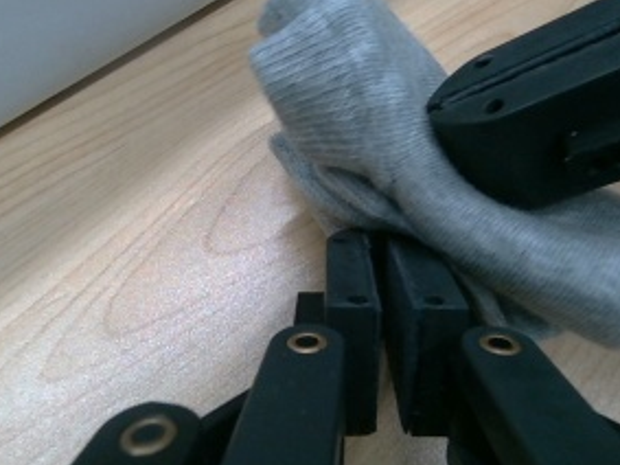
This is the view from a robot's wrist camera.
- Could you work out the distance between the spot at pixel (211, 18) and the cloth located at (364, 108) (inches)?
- 4.3 in
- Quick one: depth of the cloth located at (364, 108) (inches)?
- 3.2 in
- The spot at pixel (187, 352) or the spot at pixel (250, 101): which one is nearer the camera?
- the spot at pixel (187, 352)
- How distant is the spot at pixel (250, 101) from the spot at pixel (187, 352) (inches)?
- 3.0 in
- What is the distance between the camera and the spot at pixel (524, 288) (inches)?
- 3.0 in
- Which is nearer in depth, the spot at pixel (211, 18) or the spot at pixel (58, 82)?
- the spot at pixel (58, 82)
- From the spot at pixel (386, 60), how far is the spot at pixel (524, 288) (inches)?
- 1.7 in
